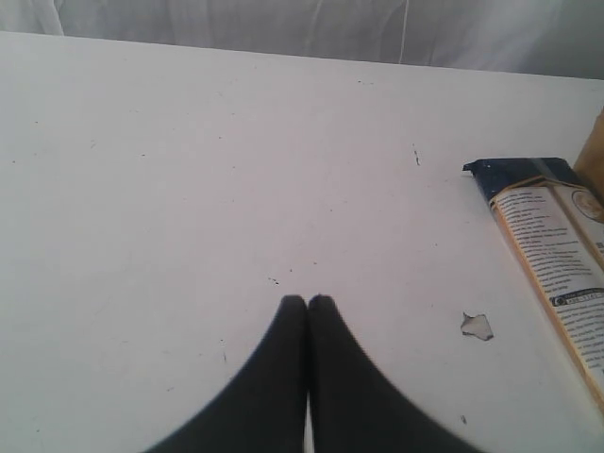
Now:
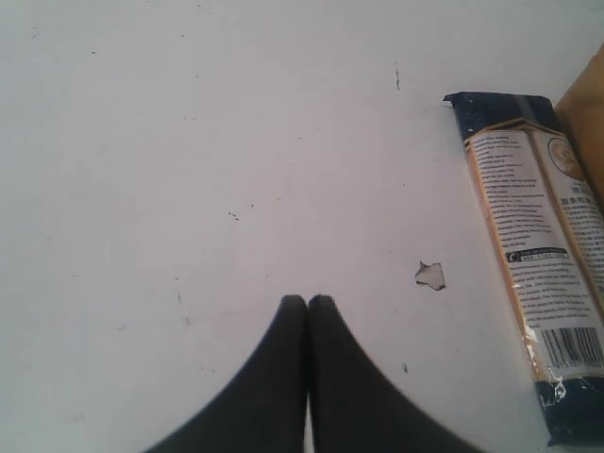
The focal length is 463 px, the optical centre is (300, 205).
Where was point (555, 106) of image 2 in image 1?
[572, 166]
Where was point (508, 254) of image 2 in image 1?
[552, 299]
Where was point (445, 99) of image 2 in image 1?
[465, 169]
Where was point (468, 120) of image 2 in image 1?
[489, 182]
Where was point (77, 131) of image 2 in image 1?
[128, 218]
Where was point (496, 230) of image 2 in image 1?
[536, 277]
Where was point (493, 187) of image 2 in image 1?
[525, 238]
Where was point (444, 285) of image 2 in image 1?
[491, 335]
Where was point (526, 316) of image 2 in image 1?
[583, 357]
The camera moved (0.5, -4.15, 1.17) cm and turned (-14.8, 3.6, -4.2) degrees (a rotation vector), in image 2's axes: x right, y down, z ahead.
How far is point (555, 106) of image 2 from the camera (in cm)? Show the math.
In image 1: (572, 166)
Lens distortion: small
Without the rotation = (572, 166) rotated by (14.8, -3.6, 4.2) degrees = (553, 64)
Disparity in y = 64 - 106 = -42 px
Pixels from centre = 64 - 205 = -141 px
Depth = (focal length × move down - pixels from centre × move ahead) / disparity = (463 × (-4.15) - (-141) × 1.17) / (-42) = (-1921.45 - (-164.97)) / (-42) = -1756.48 / (-42) = 41.8 cm
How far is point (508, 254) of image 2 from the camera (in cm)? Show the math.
In image 1: (552, 299)
Lens distortion: small
Without the rotation = (552, 299) rotated by (14.8, -3.6, 4.2) degrees = (507, 193)
Disparity in y = 193 - 254 = -61 px
Pixels from centre = 193 - 205 = -12 px
Depth = (focal length × move down - pixels from centre × move ahead) / disparity = (463 × (-4.15) - (-12) × 1.17) / (-61) = (-1921.45 - (-14.04)) / (-61) = -1907.41 / (-61) = 31.3 cm
